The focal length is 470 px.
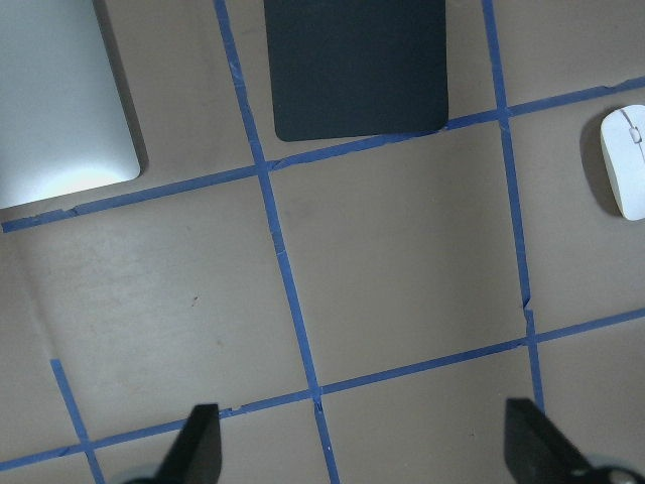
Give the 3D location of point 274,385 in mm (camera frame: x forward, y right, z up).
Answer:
(494, -53, -151)

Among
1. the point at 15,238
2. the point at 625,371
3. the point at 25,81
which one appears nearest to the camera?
the point at 25,81

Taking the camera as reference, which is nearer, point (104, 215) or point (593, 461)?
point (104, 215)

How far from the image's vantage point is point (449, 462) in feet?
1.726

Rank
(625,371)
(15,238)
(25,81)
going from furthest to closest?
(625,371) → (15,238) → (25,81)

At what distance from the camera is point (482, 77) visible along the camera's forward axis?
0.446 m

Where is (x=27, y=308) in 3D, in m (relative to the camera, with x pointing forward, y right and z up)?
(0.458, -0.291, -0.065)

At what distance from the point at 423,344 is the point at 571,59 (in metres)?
0.316

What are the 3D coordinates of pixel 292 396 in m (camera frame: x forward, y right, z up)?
(0.497, -0.034, -0.164)

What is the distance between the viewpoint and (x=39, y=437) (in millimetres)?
485

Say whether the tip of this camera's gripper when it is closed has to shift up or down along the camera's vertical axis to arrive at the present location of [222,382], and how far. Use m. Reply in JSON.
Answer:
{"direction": "down", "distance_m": 0.089}

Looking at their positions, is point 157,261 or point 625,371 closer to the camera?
point 157,261

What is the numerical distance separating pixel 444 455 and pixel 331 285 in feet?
0.779

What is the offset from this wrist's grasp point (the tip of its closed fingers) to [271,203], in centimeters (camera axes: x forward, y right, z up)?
(29.5, -6.3, 9.5)

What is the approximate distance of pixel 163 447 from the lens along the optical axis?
49.8cm

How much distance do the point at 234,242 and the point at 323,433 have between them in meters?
0.229

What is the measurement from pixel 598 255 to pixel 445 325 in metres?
0.175

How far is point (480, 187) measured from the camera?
0.467 meters

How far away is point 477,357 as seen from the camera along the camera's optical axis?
1.652 feet

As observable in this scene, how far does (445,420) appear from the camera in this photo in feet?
1.691

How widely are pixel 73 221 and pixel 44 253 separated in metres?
0.043

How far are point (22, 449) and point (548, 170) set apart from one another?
0.612m

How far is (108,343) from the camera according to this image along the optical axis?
0.471 metres

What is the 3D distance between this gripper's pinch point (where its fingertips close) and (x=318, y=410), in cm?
36.4

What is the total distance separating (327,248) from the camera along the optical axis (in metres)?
0.468

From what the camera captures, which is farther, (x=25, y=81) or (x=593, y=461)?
(x=593, y=461)

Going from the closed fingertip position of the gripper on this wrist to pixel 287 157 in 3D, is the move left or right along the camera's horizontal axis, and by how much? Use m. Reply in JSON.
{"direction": "left", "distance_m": 0.047}
